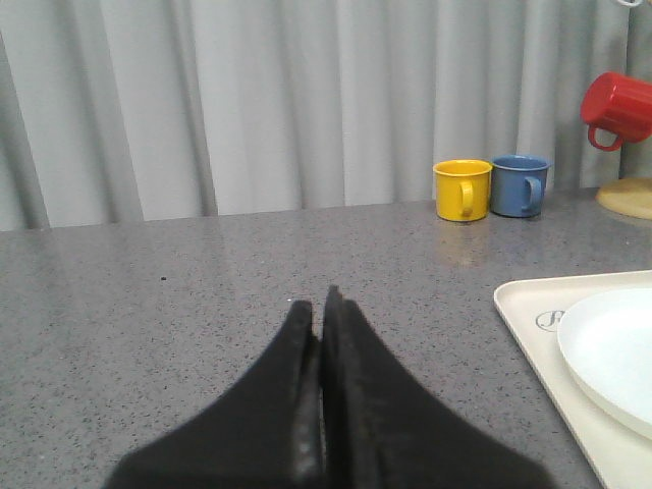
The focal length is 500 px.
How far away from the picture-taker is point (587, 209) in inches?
26.92

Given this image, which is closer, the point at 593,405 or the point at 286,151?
the point at 593,405

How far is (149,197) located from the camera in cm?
76.5

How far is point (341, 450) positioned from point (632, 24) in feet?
2.648

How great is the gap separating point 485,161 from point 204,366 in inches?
20.39

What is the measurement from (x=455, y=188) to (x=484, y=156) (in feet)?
0.419

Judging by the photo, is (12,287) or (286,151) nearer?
(12,287)

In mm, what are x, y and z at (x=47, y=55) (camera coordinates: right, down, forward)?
(-384, -229, 692)

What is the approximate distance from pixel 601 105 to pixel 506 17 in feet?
0.576

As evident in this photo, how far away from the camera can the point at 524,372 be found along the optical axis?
0.380 m

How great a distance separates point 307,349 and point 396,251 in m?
0.515

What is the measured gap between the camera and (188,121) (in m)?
0.739

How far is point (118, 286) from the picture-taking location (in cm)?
57.3

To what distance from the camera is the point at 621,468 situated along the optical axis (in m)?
0.291

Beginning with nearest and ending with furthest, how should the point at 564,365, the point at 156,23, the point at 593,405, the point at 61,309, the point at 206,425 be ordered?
the point at 206,425 → the point at 593,405 → the point at 564,365 → the point at 61,309 → the point at 156,23

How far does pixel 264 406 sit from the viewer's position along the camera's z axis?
0.238ft

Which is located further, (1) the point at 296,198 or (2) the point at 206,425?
(1) the point at 296,198

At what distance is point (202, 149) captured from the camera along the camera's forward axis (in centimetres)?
75.9

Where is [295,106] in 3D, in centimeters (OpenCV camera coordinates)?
(-4.5, -16.9, 73.0)

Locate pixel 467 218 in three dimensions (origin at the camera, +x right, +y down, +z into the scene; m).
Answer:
(0.188, -0.005, 0.669)

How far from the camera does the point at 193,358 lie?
43.0cm

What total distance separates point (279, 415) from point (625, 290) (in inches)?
18.03

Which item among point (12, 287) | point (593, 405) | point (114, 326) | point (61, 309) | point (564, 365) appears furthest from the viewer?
point (12, 287)
